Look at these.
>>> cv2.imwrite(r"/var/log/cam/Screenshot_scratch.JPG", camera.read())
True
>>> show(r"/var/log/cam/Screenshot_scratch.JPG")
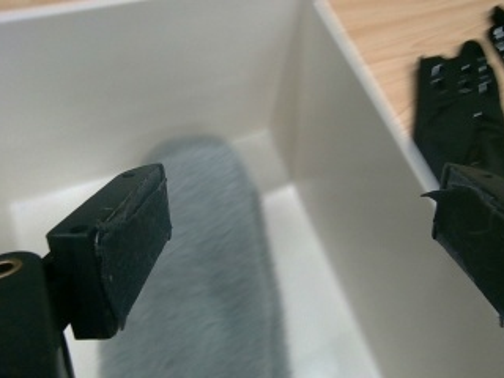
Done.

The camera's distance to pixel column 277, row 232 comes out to 26.1 cm.
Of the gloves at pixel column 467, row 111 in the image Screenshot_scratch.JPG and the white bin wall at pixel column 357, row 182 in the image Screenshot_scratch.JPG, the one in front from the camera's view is the white bin wall.
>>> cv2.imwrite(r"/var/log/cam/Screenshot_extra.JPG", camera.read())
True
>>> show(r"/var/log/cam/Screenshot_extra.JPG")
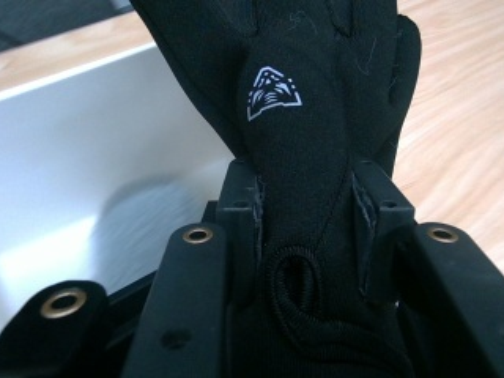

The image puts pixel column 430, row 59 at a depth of 39.4 cm.
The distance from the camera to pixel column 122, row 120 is 22.5 cm.
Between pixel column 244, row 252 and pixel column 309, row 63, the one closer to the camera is pixel column 244, row 252.
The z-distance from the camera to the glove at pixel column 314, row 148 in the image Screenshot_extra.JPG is 9.7 cm.
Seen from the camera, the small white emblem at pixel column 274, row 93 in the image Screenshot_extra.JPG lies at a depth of 10.3 cm.
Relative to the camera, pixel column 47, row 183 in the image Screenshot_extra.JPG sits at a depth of 24.0 cm.
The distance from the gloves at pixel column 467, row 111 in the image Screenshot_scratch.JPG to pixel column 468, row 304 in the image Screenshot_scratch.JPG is 24.1 cm.
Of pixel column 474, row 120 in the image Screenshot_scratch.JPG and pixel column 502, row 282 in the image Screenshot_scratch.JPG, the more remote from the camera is pixel column 474, row 120 in the image Screenshot_scratch.JPG.
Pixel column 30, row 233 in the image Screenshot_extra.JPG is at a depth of 27.2 cm.
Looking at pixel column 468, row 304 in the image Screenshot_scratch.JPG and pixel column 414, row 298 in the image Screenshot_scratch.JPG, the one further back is pixel column 414, row 298 in the image Screenshot_scratch.JPG.
